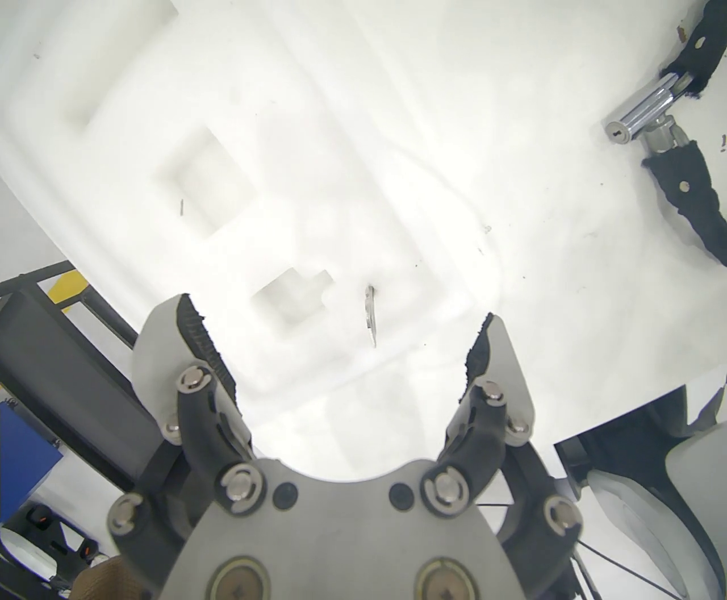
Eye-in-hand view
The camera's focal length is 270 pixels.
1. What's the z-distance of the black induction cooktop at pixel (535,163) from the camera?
I can't spot any black induction cooktop.
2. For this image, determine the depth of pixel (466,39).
Around 0.148 metres
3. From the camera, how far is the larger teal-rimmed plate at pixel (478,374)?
No larger teal-rimmed plate in view, so I can't say.
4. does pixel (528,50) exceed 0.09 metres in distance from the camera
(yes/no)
Yes
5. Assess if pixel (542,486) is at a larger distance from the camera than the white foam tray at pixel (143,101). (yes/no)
No
